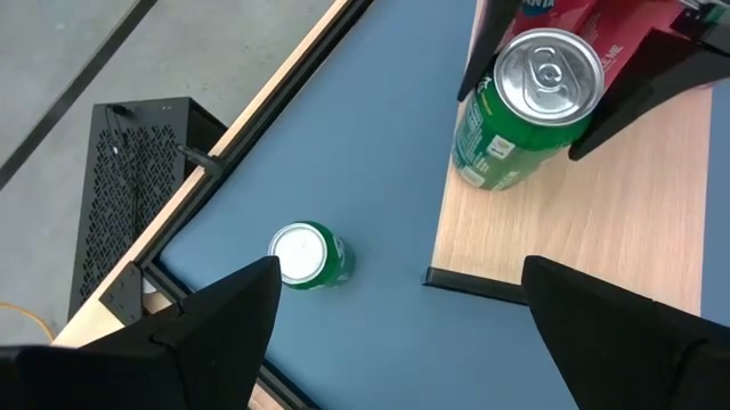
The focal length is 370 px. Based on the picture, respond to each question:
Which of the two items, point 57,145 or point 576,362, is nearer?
point 576,362

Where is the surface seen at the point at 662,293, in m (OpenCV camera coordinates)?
(0.235, 0.068, 0.292)

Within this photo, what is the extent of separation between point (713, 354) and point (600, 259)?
0.287m

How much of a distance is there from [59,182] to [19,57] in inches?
26.61

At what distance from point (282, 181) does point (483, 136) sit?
320mm

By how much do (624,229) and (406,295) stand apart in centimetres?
23.7

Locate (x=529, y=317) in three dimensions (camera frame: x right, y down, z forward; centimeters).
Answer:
(19.1, 12.8, 43.6)

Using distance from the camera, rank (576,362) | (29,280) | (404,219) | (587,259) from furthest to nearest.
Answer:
(29,280) → (404,219) → (587,259) → (576,362)

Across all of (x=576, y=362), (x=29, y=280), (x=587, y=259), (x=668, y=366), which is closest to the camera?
(x=668, y=366)

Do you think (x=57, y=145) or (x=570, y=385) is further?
(x=57, y=145)

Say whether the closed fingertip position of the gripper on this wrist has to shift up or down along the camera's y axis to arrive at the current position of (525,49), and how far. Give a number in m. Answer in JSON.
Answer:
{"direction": "up", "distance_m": 0.104}

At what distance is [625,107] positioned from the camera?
203mm

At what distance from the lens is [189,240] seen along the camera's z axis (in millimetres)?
488

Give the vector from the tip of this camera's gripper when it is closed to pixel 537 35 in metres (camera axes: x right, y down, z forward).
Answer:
(0.079, -0.110, 0.083)

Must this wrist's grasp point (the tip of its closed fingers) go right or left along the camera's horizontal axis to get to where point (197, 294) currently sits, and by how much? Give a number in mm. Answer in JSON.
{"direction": "left", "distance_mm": 47}

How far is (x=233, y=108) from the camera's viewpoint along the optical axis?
143.7 centimetres

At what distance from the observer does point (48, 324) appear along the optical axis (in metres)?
1.357

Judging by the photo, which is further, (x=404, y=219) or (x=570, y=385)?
(x=404, y=219)

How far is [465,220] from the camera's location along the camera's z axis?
1.068 ft

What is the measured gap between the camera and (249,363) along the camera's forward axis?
0.086m

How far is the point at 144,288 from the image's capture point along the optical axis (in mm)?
473

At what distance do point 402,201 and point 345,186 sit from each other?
0.251 feet

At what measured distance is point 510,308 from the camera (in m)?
0.439

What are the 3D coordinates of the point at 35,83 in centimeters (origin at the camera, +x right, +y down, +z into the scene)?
(-146.9, -55.4, 161.1)

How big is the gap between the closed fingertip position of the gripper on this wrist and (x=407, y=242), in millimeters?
350

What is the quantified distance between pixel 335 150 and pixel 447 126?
0.487 ft

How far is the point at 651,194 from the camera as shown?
1.023ft
